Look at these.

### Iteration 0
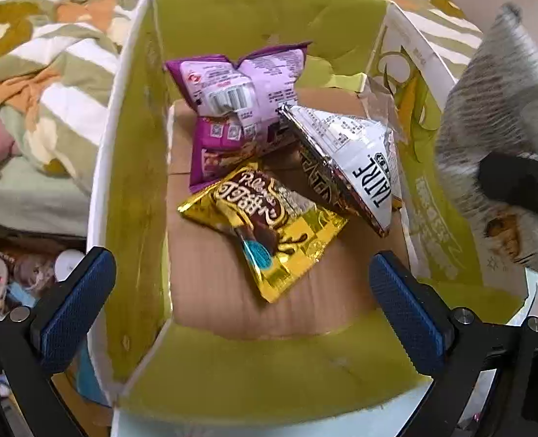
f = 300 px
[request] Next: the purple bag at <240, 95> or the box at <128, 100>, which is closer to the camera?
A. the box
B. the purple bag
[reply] A
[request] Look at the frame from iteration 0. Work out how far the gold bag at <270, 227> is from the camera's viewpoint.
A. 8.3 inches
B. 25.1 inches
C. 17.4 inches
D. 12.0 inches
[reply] A

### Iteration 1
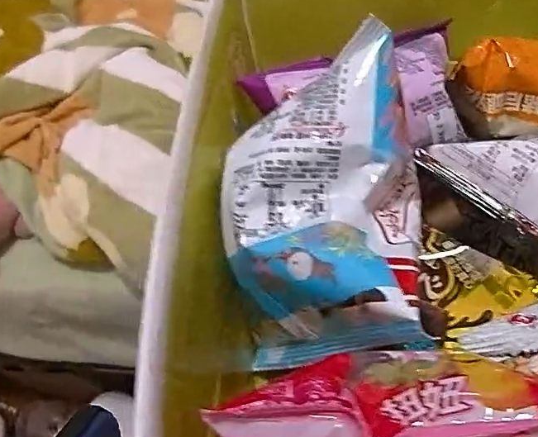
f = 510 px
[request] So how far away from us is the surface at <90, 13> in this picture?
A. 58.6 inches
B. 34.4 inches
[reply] B
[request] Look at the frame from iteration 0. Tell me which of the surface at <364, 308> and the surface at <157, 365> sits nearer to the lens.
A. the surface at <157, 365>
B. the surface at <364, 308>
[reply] A
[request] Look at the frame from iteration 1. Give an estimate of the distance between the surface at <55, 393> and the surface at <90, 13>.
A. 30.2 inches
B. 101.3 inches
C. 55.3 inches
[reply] A
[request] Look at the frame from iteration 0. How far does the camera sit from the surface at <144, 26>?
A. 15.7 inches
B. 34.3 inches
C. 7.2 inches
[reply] C
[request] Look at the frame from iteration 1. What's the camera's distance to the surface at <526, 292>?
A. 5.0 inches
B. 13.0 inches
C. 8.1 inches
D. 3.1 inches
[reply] C
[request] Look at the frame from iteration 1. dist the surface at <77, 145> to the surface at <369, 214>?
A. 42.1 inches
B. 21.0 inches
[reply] B
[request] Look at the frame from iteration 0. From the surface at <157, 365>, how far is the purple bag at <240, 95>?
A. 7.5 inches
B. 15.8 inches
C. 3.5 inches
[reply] A
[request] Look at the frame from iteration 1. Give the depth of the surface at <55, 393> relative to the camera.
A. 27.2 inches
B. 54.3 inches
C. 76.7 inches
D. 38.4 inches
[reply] D
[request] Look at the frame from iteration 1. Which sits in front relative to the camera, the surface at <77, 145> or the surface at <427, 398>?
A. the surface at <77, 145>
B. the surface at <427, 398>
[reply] B
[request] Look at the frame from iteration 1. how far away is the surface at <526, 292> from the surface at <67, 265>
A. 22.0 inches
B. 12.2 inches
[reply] A
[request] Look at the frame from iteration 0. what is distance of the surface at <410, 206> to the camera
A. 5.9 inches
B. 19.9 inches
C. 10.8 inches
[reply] C
